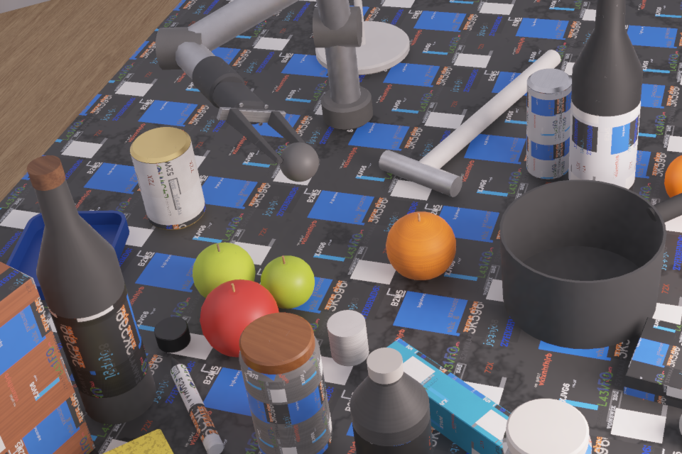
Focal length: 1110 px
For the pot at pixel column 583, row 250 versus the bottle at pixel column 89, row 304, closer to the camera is the bottle.
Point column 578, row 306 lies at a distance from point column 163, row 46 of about 0.61 meters.
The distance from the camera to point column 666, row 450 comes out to 1.04 meters.
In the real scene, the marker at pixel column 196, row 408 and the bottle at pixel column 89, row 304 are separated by 0.16 meters, point to point.
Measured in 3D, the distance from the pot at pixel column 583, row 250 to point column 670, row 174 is 0.14 meters.
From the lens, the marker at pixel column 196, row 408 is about 1.12 meters away.
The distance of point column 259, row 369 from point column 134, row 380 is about 0.19 meters.
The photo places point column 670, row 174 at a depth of 1.29 meters.
